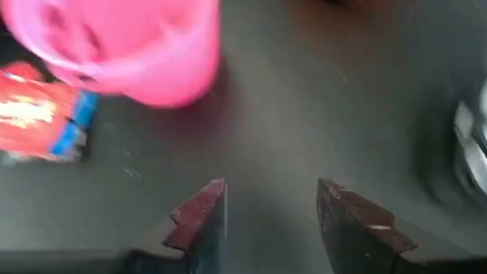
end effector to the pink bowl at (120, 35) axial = 22.2 cm
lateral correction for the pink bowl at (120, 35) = left
